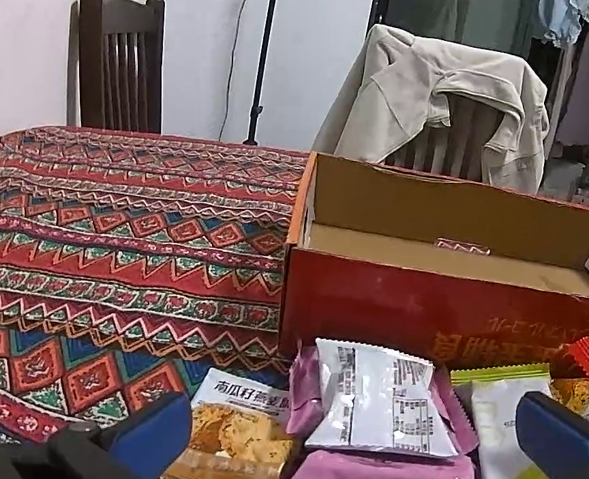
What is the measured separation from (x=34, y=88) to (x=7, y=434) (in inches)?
26.37

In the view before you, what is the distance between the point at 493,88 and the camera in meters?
1.18

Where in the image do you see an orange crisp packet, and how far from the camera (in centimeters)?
(237,437), 21.3 centimeters

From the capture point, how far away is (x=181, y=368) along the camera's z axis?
26.9 cm

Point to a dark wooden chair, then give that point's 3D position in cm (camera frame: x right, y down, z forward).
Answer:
(118, 62), at (-34.9, -34.5, 91.4)

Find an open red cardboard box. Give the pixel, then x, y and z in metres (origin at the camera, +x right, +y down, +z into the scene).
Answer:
[469,294], at (0.095, 0.029, 0.264)

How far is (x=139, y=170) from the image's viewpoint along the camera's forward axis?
0.58 metres

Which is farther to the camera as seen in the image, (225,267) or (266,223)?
(266,223)

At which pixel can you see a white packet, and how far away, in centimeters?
[380,403], 20.8 centimeters

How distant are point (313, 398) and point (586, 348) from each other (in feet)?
0.41

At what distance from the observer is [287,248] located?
0.885 ft

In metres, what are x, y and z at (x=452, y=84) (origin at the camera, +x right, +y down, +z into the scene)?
(0.388, -0.393, 1.197)

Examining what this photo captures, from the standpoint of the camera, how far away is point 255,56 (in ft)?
5.86

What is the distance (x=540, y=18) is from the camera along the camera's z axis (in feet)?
7.61

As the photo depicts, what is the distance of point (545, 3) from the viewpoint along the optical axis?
226.8 cm

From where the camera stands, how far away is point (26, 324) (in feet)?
0.92

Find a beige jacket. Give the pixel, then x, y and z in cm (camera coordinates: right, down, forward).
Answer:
(442, 103), at (36.6, -34.9, 122.2)

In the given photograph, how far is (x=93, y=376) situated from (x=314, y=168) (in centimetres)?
27.1

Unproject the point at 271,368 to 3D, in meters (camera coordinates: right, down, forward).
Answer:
(-0.014, 0.072, 0.281)

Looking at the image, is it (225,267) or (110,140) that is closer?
(225,267)

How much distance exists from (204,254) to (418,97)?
0.96 m

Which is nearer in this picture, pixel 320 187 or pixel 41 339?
pixel 41 339
